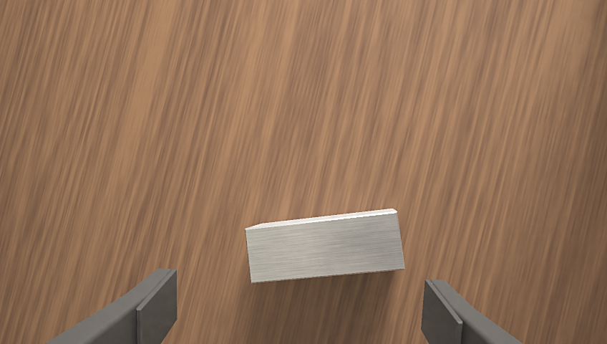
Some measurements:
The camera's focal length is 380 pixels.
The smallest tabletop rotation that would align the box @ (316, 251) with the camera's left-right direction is 7°.
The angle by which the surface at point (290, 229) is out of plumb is 90°.
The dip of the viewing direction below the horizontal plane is 80°.
